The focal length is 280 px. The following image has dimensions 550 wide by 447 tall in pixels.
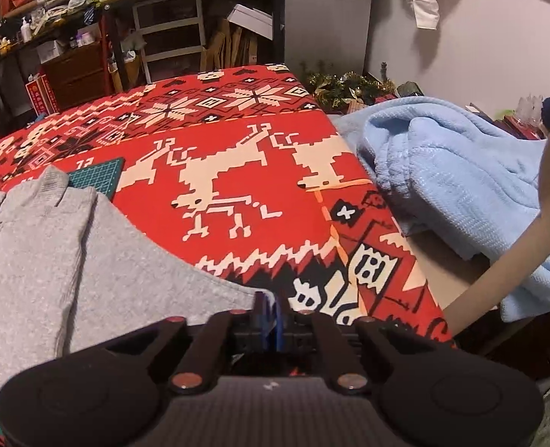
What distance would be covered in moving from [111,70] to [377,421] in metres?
1.950

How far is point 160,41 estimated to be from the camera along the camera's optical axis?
59.31 inches

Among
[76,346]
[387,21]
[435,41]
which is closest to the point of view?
[76,346]

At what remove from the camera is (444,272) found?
0.276m

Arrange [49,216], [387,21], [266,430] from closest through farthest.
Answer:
[266,430]
[49,216]
[387,21]

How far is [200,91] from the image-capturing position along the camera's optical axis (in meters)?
0.409

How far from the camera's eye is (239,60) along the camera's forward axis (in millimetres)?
1487

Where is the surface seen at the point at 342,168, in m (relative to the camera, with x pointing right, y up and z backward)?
(0.066, 0.053, -0.263)

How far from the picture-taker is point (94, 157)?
0.303 meters

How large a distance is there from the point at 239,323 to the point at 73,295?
0.157 meters

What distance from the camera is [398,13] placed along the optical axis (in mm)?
1095

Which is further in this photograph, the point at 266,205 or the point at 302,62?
the point at 302,62

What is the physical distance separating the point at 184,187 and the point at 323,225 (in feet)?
0.434

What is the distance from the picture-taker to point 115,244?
0.662ft

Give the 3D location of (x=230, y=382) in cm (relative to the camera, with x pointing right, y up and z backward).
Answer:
(-1.0, -3.5, -5.5)

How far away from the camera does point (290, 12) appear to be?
1.220m

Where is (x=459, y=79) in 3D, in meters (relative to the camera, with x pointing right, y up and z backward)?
(0.791, 0.619, -0.891)

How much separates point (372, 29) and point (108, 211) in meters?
1.842

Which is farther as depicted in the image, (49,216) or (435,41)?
(435,41)

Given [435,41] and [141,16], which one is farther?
[141,16]

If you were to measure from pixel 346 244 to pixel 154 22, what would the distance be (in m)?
2.006

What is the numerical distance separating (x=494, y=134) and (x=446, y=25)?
0.982 metres

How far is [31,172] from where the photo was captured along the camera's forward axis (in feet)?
0.977
